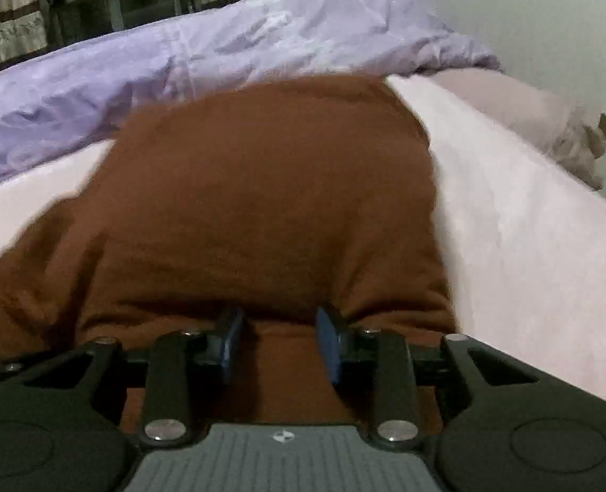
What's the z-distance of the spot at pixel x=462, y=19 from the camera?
1153 millimeters.

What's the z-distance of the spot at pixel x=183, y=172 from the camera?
157 millimeters.

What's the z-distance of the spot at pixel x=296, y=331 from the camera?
133 millimeters.

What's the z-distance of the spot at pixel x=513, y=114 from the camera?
427 millimeters.

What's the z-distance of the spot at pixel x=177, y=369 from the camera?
78 millimeters.

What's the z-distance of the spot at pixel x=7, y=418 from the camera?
49 millimeters.

